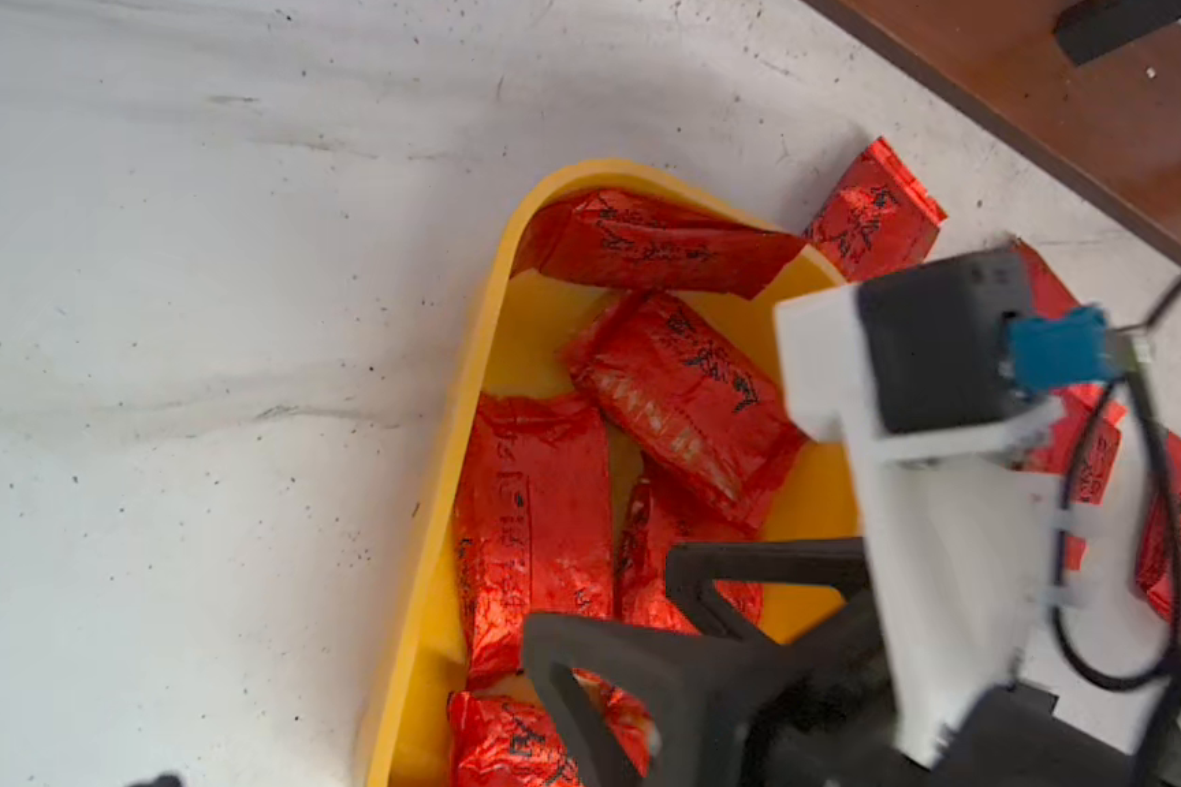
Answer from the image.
> What's the span of the red tea bag at pixel column 663, row 372 along its longest direction, in millimeters? Tell me briefly.
Looks like 96 mm.
> For the red tea bag at pixel column 663, row 372, is its width over 100 mm?
No
> Depth reading at the red tea bag at pixel column 663, row 372, in millimeters? Answer in a sentence.
Its depth is about 361 mm.
